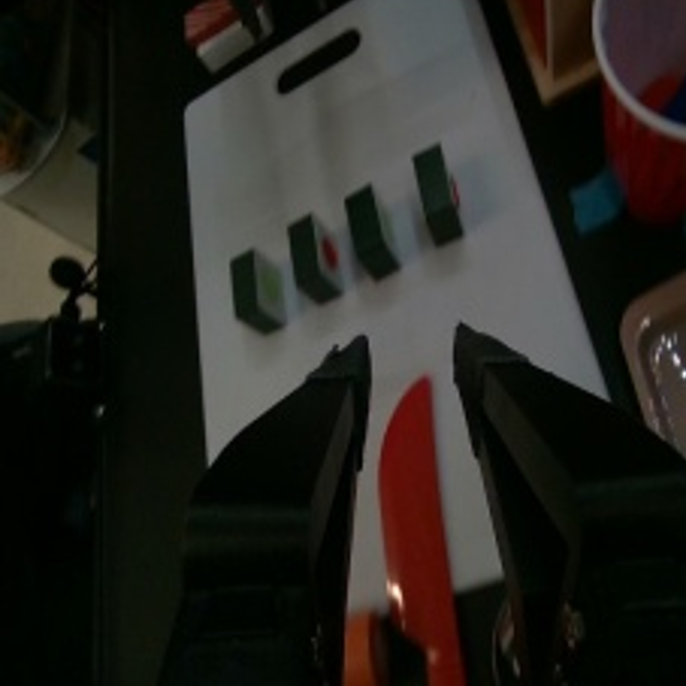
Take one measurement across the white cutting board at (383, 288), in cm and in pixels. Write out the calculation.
Physical span ~ 27.4 cm
Endpoints: (199, 349), (550, 234)
Apparent span = sqrt((550 - 199)**2 + (349 - 234)**2) = 369 px
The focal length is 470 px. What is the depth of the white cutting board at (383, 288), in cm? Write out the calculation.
Depth = focal length * physical span / apparent span = 470 * 27.4 / 369 = 34.9 cm
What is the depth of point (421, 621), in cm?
27.4
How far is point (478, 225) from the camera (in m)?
0.327
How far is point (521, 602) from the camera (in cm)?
10.2
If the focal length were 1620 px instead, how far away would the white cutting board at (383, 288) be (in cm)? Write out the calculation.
Depth = focal length * physical span / apparent span = 1620 * 27.4 / 369 = 120.3 cm
